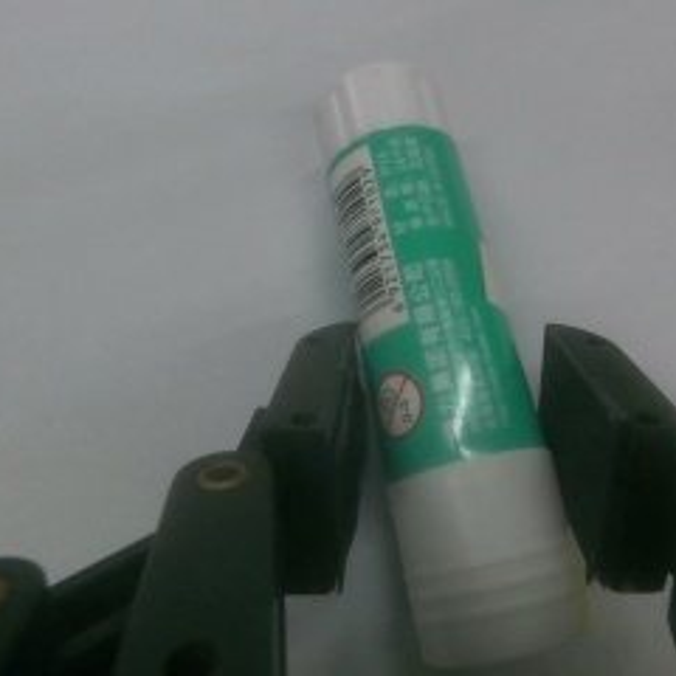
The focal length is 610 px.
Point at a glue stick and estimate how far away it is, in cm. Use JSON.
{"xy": [488, 553], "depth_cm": 7.4}
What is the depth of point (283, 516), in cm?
7.2
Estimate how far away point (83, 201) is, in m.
0.124
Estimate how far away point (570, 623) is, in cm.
7.4
